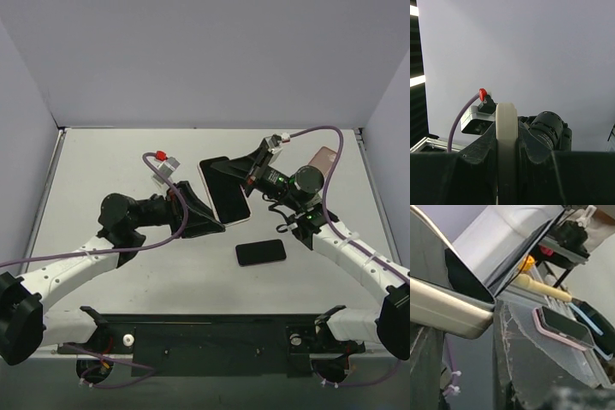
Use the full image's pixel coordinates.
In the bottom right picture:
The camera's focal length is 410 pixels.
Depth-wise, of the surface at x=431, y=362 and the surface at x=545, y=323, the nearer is the surface at x=431, y=362.
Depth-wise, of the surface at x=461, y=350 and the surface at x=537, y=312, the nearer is the surface at x=461, y=350.
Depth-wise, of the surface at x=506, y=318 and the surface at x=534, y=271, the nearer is the surface at x=506, y=318.
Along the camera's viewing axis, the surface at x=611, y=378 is 130 centimetres out.
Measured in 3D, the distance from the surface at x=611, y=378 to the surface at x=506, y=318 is 123 centimetres.
